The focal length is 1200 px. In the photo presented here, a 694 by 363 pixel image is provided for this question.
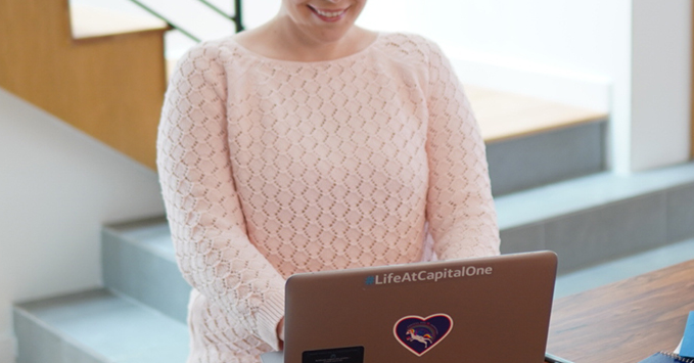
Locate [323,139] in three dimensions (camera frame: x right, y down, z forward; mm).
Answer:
(-36, -65, 1862)

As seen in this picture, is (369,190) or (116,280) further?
(116,280)

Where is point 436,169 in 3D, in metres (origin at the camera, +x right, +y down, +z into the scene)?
(0.14, -0.02, 1.92)

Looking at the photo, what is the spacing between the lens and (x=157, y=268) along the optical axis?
10.6 ft

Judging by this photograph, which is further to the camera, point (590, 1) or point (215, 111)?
point (590, 1)

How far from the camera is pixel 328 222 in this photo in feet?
6.11

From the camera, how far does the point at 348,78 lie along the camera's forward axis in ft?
6.23

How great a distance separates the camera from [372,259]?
1886mm

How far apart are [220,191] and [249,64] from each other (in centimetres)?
21

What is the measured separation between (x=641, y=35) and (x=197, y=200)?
2266mm

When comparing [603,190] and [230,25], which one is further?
[230,25]

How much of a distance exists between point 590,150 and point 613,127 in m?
0.11

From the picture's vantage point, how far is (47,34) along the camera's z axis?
121 inches

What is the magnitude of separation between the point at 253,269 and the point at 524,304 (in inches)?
18.8

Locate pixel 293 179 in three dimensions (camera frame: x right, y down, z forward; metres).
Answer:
(-0.08, 0.00, 1.84)

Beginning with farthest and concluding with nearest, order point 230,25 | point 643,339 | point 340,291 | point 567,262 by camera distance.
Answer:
point 230,25, point 567,262, point 643,339, point 340,291

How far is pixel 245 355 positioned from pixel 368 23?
3.00 m

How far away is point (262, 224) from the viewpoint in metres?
1.85

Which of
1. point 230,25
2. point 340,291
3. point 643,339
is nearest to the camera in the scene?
point 340,291

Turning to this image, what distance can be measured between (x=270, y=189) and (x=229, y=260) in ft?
0.46

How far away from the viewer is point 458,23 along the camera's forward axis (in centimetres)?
435

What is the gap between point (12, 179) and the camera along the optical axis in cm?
337

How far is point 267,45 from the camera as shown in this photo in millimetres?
1895
